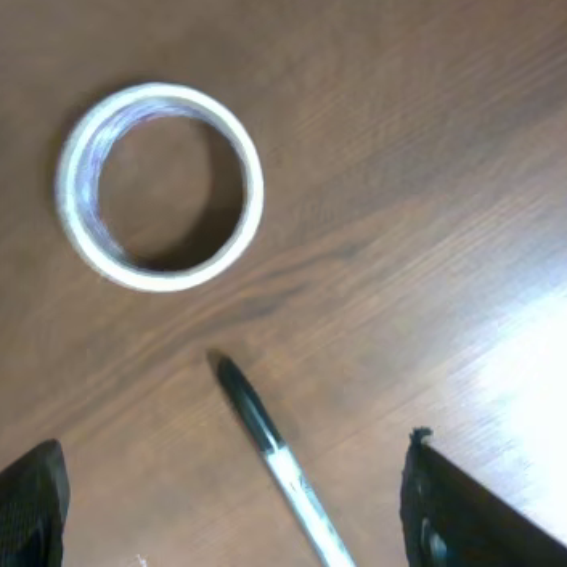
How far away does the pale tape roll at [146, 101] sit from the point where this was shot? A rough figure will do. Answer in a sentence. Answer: Relative to the camera, the pale tape roll at [146, 101] sits at a depth of 24 cm.
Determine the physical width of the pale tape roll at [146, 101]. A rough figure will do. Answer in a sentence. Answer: The real width of the pale tape roll at [146, 101] is roughly 9 cm.
